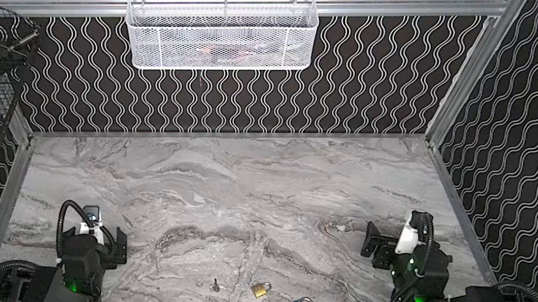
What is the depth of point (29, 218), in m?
1.047
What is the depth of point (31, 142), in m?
1.235
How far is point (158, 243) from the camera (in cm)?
100.5
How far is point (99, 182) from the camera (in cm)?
111.6
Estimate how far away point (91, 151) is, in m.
1.194
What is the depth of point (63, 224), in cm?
71.5
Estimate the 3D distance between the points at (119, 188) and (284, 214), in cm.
42.4
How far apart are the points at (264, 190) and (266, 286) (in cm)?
26.4
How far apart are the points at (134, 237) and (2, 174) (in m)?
0.434
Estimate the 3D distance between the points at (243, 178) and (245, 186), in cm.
2.9
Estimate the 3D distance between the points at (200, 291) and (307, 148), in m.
0.517
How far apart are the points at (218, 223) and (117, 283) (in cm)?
27.2
